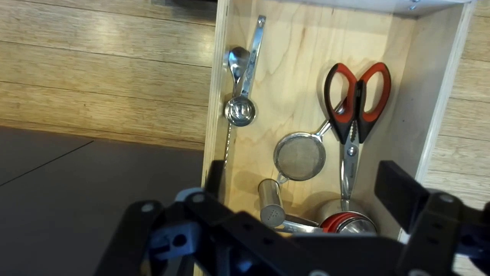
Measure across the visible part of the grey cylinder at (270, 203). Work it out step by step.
Real size ≈ 2.9 cm
Endpoints: (259, 204), (282, 202)
Apparent size = √((282 - 259)² + (204 - 202)²) = 23 px
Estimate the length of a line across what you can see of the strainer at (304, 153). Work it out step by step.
Real size ≈ 7.3 cm
Endpoints: (296, 132), (313, 177)
Apparent size = √((313 - 296)² + (177 - 132)²) = 48 px
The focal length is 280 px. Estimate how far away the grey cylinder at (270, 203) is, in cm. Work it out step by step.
Depth = focal length × real size / apparent size = 280 × 2.9 / 23 = 35.3 cm
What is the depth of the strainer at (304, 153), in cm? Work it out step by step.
Depth = focal length × real size / apparent size = 280 × 7.3 / 48 = 42.6 cm
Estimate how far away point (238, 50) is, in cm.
36.7
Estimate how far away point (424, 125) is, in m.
0.332
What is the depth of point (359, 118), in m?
0.388
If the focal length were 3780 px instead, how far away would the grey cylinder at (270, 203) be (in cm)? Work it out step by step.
Depth = focal length × real size / apparent size = 3780 × 2.9 / 23 = 476.6 cm
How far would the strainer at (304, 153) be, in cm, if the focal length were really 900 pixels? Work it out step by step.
Depth = focal length × real size / apparent size = 900 × 7.3 / 48 = 136.9 cm
